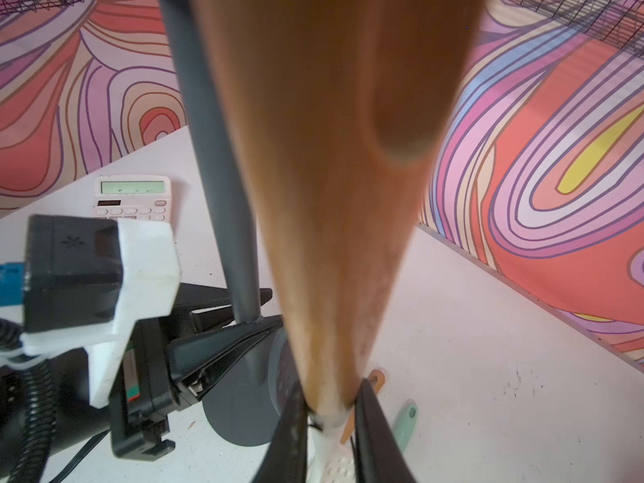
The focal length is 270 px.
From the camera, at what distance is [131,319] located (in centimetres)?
11.4

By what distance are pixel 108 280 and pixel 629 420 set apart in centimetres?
71.2

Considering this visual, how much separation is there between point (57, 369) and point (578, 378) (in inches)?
26.47

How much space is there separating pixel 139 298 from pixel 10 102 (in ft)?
1.89

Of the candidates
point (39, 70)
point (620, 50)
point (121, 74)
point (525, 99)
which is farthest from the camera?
point (121, 74)

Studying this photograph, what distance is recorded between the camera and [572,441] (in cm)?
39.9

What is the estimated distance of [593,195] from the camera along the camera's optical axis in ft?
1.35

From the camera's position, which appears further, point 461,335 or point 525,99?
point 461,335

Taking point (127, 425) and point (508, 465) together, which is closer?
point (127, 425)

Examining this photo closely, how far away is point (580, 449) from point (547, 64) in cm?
52.2

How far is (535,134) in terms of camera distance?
0.41m

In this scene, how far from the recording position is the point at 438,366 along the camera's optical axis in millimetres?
427

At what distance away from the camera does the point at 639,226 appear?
1.308 feet

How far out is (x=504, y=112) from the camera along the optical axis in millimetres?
421

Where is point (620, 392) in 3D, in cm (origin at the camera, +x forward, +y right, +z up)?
(45.0, 50.9, -24.0)

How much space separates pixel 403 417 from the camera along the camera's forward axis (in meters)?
0.37

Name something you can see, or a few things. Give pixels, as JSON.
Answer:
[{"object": "wooden handle", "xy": [331, 208]}]

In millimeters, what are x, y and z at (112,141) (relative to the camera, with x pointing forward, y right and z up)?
(581, -441, 198)
